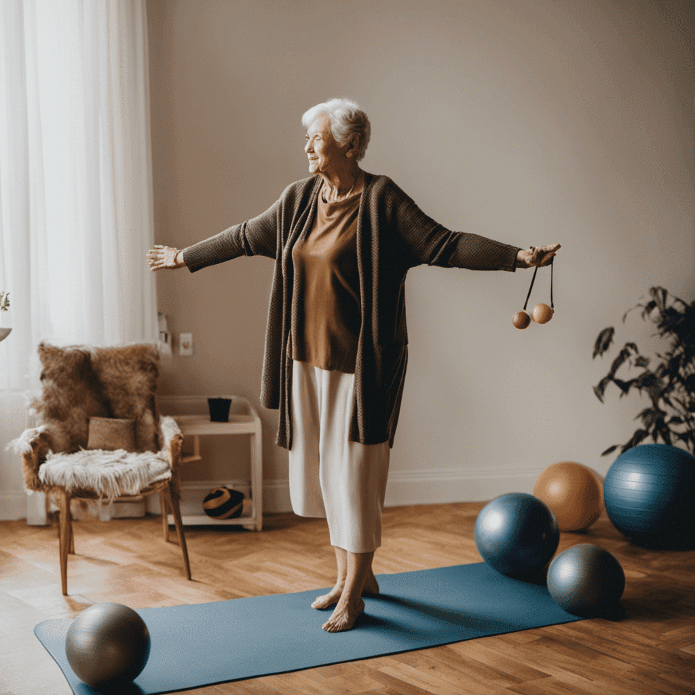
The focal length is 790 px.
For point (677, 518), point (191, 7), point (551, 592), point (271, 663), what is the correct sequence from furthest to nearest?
point (191, 7), point (677, 518), point (551, 592), point (271, 663)

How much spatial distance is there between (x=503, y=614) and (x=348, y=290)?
1155 mm

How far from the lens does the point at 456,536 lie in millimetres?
3496

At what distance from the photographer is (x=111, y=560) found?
10.2ft

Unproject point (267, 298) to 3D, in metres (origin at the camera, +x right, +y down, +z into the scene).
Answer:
(-0.40, -0.24, 3.95)

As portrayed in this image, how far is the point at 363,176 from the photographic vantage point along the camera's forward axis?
236 cm

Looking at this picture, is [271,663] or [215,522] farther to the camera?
[215,522]

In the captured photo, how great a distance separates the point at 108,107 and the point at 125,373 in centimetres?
128

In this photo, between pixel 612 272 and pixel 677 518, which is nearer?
pixel 677 518

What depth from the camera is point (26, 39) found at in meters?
3.55

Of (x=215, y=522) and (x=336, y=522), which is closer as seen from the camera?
(x=336, y=522)

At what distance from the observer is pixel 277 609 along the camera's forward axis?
254 centimetres

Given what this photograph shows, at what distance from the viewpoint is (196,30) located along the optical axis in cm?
380

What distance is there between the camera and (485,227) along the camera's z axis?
4160mm

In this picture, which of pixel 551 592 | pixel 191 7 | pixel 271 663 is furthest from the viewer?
pixel 191 7

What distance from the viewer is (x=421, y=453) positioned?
412 cm

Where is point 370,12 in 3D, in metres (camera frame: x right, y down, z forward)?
(0.12, -1.69, 3.97)

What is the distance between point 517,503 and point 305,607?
0.82 m

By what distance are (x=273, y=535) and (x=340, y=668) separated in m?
1.41

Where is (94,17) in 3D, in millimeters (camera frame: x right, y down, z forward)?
(-1153, -1502, 3592)

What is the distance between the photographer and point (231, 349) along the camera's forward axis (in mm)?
3934

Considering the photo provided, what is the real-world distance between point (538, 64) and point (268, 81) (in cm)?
145

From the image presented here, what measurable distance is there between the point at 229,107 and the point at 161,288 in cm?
95
